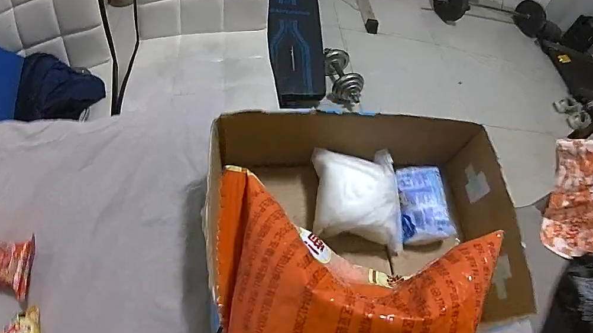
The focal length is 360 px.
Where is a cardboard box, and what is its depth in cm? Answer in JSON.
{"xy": [272, 144], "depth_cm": 42.5}
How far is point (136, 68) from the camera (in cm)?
84.7
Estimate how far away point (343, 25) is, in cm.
176.2
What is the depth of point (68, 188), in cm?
38.9
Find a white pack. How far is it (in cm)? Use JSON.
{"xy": [358, 201], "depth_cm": 42.0}
